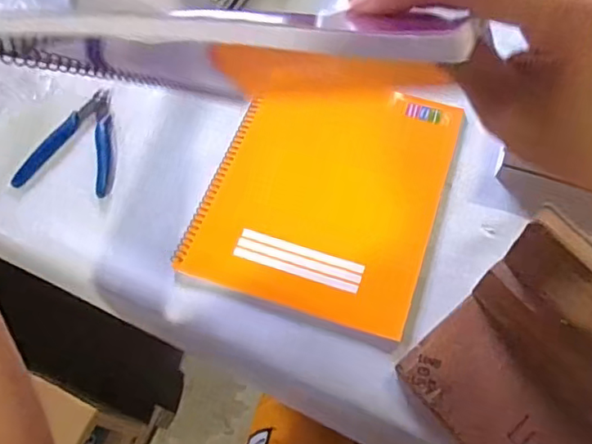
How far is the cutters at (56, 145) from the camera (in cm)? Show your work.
Edge pixels: (100, 90), (101, 200)
Actual size ≈ 10.6 cm
Size in the image = sqrt((101 - 100)^2 + (200 - 90)^2) = 110 px
Focal length ≈ 560 px
Distance = focal length * actual size / size in the image = 560 * 10.6 / 110 = 54.0 cm
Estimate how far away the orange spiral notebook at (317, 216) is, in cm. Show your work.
Edge pixels: (396, 91), (325, 323)
Actual size ≈ 22.3 cm
Size in the image = sqrt((396 - 325)^2 + (323 - 91)^2) = 243 px
Distance = focal length * actual size / size in the image = 560 * 22.3 / 243 = 51.4 cm
